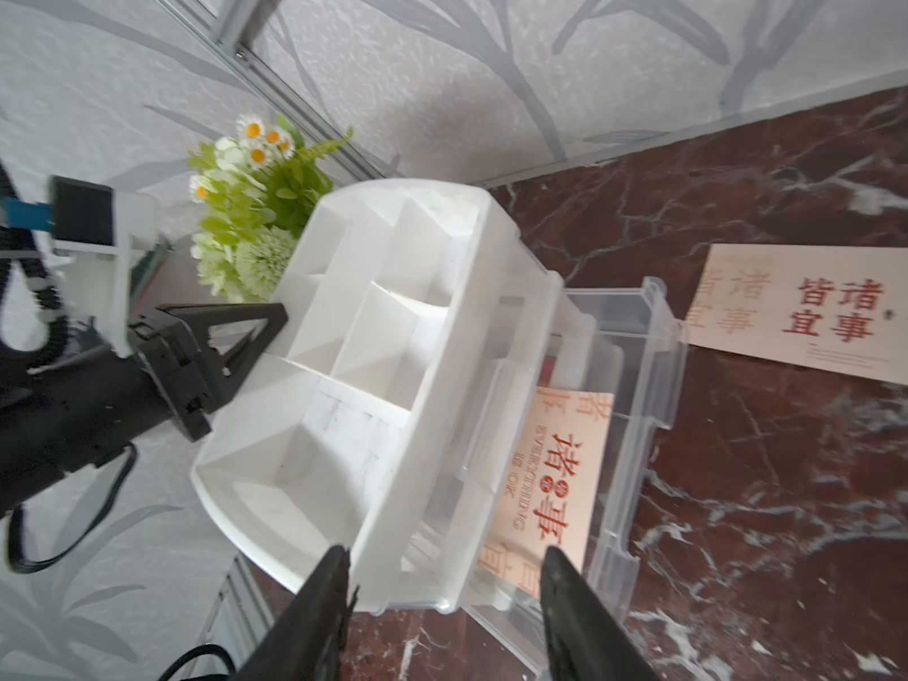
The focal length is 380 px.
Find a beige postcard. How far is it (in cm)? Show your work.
Pixel: (836, 308)
Edges: (816, 368), (837, 247)
Size in the image = √((837 - 816)² + (368 - 247)²) = 123 px
Real size ≈ 9.2 cm
Depth = focal length · real size / size in the image = 380 · 9.2 / 123 = 28.4 cm
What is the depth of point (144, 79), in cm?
56.6
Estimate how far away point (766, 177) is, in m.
0.349
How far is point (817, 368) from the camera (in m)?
0.275
